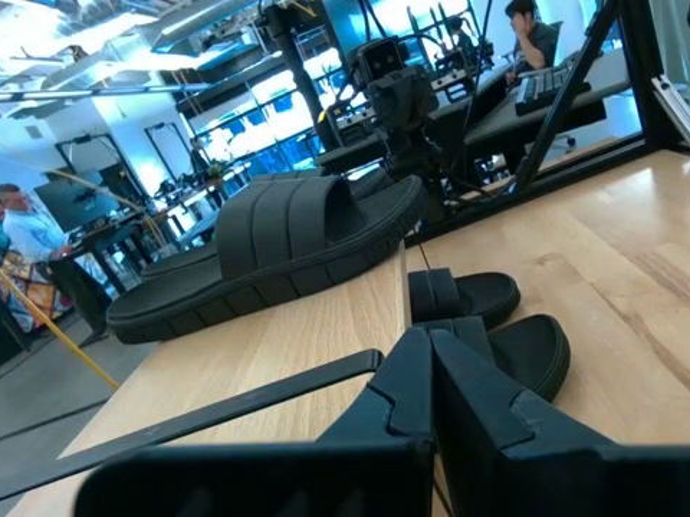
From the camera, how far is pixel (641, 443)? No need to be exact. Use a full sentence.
Pixel (641, 443) appears at a camera distance of 0.26 metres.
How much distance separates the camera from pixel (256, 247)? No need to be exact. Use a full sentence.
From the lens, pixel (256, 247) is about 0.31 metres away.
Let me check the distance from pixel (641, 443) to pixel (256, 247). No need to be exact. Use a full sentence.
Pixel (256, 247) lies at a distance from pixel (641, 443) of about 0.27 metres.
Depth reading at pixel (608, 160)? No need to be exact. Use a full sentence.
Pixel (608, 160) is at a depth of 0.69 metres.
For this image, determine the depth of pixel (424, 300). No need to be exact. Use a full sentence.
Pixel (424, 300) has a depth from the camera of 0.46 metres.
